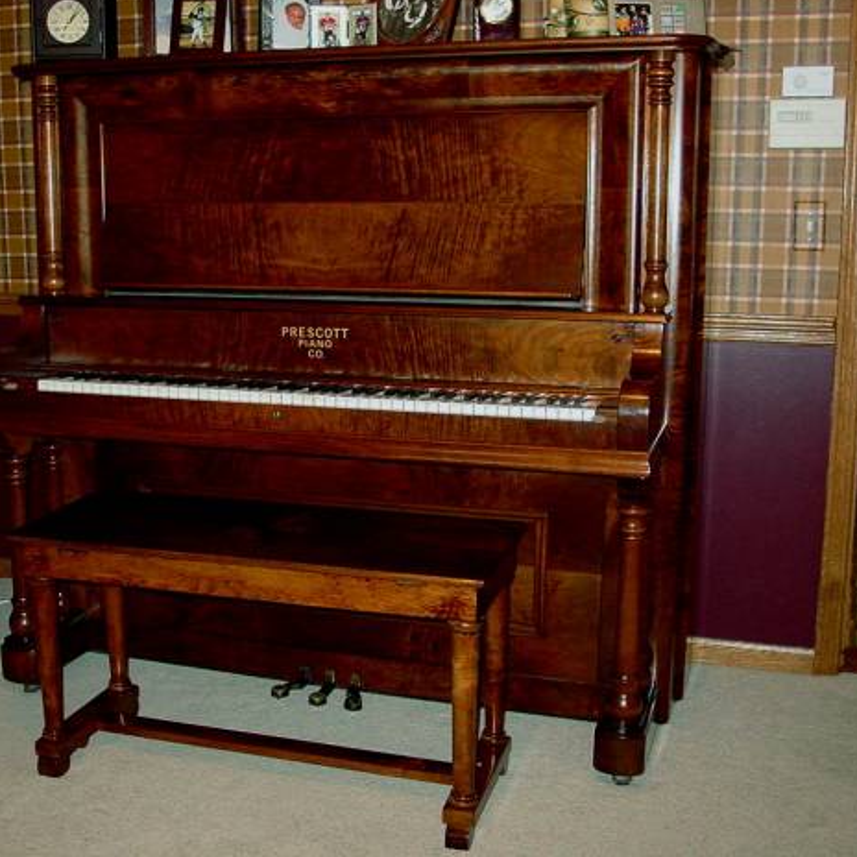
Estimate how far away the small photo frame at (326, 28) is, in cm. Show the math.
Edge pixels: (328, 4), (328, 48)
Physical span ≈ 10.9 cm
Span in the image = 48 - 4 = 44 px
Focal length ≈ 1250 px
Distance = focal length · physical span / span in the image = 1250 · 10.9 / 44 = 309.7 cm
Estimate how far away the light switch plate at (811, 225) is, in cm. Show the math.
Edge pixels: (809, 200), (808, 250)
Physical span ≈ 12.6 cm
Span in the image = √((809 - 808)² + (250 - 200)²) = 50 px
Distance = focal length · physical span / span in the image = 1250 · 12.6 / 50 = 315.0 cm
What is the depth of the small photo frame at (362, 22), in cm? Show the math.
Edge pixels: (362, 3), (362, 45)
Physical span ≈ 10.4 cm
Span in the image = 45 - 3 = 42 px
Distance = focal length · physical span / span in the image = 1250 · 10.4 / 42 = 309.5 cm
